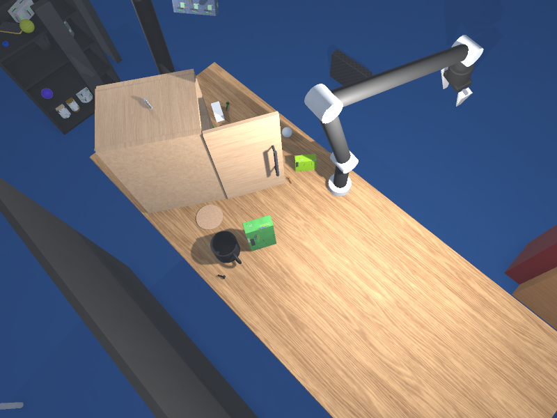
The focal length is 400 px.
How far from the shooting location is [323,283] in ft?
4.395

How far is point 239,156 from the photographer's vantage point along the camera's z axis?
1250mm

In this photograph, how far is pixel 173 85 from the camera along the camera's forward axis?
1184 mm

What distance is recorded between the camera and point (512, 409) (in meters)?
1.160

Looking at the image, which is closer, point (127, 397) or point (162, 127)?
point (162, 127)

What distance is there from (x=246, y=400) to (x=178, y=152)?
4.809 feet

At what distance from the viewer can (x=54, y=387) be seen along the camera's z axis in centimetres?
214.6

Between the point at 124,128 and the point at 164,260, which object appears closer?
the point at 124,128

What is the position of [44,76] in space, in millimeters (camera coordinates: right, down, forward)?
(-1422, -803, 2444)

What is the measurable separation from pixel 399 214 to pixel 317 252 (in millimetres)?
326

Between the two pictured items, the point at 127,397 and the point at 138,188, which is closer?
the point at 138,188

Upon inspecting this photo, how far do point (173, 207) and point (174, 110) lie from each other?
0.441m

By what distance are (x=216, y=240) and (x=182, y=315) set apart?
105.6cm

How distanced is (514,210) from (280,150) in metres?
1.815

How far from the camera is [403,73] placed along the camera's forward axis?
1.047m

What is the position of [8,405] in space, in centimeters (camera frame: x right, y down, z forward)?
(-135.5, 98.1, 201.1)

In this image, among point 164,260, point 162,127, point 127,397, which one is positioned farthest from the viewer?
point 164,260

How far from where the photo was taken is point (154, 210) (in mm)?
1465

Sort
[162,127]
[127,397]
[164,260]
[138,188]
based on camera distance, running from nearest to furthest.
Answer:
[162,127]
[138,188]
[127,397]
[164,260]

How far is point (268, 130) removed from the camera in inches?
46.19

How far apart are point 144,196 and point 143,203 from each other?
57 mm

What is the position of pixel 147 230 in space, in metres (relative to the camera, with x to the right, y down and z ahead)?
(-0.813, 0.136, 2.487)

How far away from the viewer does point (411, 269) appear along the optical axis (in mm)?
1341
